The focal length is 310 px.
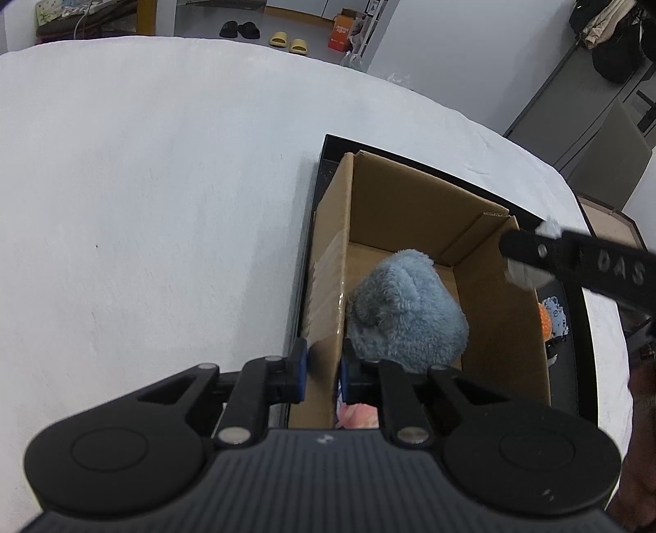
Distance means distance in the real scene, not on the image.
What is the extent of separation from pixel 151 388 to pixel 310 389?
0.079 m

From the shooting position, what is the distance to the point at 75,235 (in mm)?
202

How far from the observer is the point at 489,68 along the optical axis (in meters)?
1.105

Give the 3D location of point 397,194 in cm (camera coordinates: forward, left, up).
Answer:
(20.5, -5.1, 5.4)

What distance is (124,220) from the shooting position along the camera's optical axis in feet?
0.737

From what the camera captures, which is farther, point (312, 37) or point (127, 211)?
point (312, 37)

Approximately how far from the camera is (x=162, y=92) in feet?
1.068

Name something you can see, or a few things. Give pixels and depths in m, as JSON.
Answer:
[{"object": "brown cardboard box", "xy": [413, 209], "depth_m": 0.215}]

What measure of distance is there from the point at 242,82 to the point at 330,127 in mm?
159

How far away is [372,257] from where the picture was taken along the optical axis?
9.97 inches

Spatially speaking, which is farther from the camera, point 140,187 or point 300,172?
point 300,172

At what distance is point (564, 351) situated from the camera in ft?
0.986

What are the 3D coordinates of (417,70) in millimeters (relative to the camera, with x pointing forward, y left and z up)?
(1198, -446, 969)

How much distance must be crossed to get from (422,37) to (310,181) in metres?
1.304

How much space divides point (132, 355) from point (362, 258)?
0.634ft

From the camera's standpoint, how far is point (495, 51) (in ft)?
3.315

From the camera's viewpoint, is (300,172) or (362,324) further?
(300,172)

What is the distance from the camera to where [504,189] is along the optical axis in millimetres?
441
